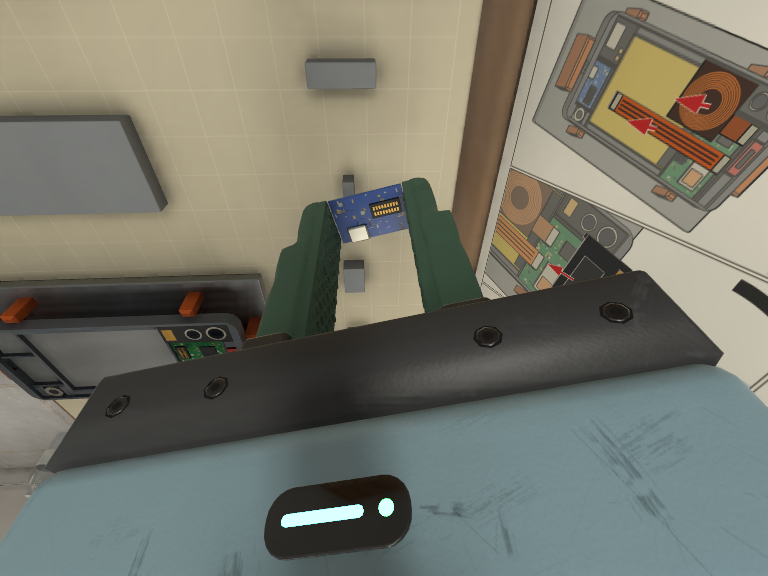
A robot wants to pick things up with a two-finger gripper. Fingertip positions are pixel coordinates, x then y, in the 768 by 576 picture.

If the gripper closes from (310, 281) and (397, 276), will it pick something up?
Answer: Yes

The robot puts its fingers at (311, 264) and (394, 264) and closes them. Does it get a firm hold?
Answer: Yes

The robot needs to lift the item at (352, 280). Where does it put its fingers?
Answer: [[327, 273], [380, 271]]

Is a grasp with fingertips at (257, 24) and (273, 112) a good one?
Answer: No

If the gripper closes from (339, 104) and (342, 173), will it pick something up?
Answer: No

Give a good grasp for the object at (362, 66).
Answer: [[338, 24], [343, 112]]

